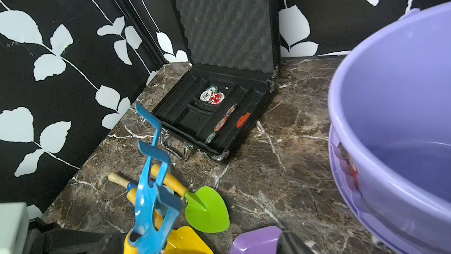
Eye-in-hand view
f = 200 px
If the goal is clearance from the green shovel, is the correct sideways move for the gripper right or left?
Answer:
left
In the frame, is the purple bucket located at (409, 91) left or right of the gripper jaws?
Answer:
right
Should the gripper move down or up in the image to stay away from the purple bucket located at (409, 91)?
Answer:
down
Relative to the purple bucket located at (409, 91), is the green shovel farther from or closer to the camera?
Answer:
farther
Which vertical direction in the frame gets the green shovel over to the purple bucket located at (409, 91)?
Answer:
up
